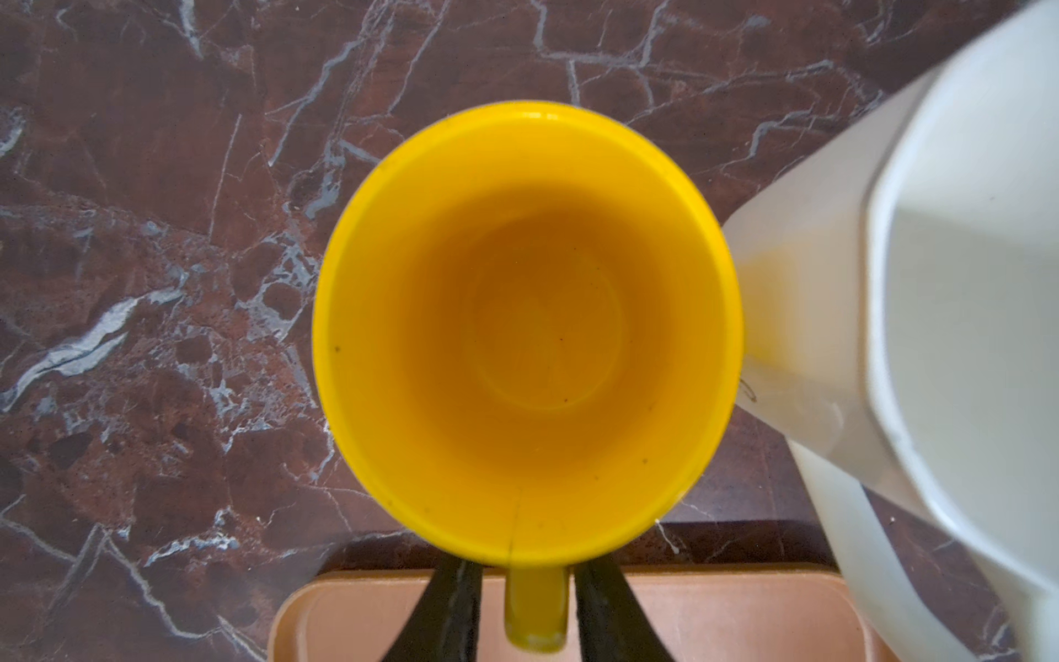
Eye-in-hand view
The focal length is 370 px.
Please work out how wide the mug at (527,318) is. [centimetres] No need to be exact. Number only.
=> 8
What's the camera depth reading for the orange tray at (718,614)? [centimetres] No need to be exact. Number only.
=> 16
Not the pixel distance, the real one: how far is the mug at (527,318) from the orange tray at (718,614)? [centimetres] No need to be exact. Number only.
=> 14
